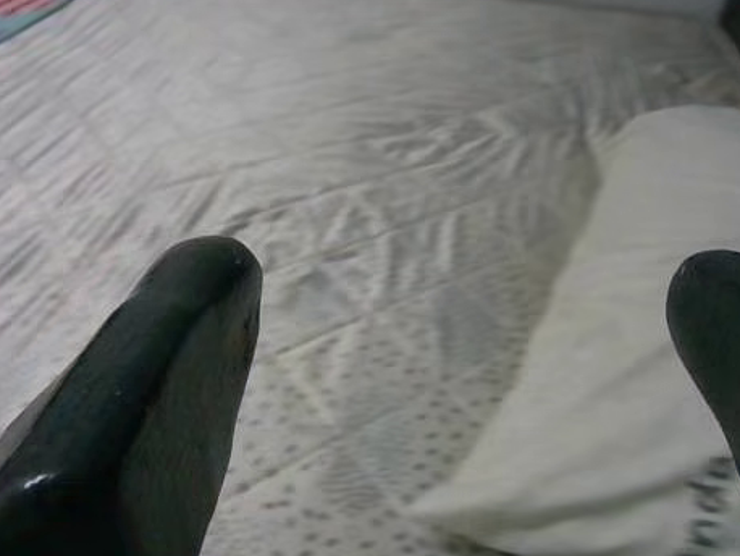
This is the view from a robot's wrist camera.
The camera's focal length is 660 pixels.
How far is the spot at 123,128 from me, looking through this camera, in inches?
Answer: ~33.2 inches
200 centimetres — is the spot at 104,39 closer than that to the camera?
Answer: yep
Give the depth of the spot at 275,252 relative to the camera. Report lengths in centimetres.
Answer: ~67.0 centimetres
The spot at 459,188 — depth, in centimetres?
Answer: ~77.8 centimetres
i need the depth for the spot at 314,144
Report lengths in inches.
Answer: ~33.0 inches
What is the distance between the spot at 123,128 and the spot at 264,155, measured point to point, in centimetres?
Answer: ~18.6 centimetres
